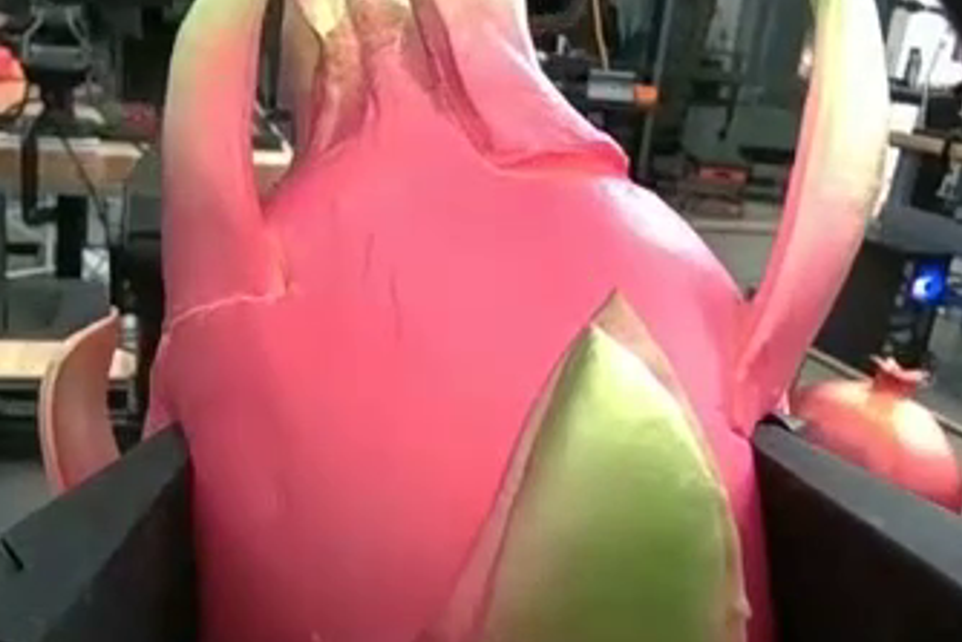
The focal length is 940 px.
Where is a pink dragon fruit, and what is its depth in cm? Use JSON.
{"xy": [476, 369], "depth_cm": 9.2}
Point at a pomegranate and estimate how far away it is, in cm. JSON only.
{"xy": [868, 418], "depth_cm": 35.7}
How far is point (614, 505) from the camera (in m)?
0.082
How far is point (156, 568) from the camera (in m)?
0.083
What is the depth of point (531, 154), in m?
0.104
